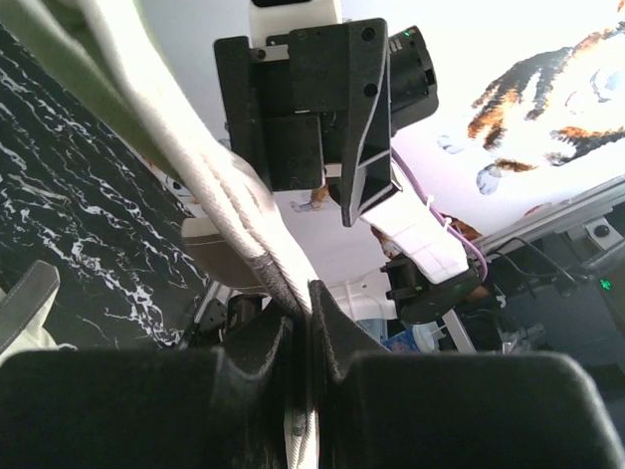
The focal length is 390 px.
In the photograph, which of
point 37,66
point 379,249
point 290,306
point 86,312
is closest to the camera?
point 290,306

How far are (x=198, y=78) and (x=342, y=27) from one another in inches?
22.76

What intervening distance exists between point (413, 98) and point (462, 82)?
1.348 feet

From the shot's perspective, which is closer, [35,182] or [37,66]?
[35,182]

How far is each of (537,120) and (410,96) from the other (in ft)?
1.592

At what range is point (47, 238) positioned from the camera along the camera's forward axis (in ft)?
1.713

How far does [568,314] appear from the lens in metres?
2.692

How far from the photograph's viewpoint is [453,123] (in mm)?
703

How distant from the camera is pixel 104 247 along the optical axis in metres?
0.590

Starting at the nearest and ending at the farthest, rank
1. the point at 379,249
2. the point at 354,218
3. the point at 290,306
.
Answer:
1. the point at 290,306
2. the point at 354,218
3. the point at 379,249

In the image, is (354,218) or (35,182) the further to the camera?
(35,182)

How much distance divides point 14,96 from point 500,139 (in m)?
0.805

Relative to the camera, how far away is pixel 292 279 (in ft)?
0.369

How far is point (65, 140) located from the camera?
0.623 metres

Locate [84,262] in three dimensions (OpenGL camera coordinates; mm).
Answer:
(-329, -40, -551)

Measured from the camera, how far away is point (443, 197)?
77.9 centimetres

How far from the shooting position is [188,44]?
0.698m

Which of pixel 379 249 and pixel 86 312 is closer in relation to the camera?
pixel 86 312

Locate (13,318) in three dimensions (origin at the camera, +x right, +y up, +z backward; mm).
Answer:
(-332, -93, -421)

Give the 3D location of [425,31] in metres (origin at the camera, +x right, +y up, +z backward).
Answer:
(0.183, 0.329, -0.633)

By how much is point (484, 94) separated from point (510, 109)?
0.176ft

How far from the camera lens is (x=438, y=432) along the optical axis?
0.030 m

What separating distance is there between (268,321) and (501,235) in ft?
2.596
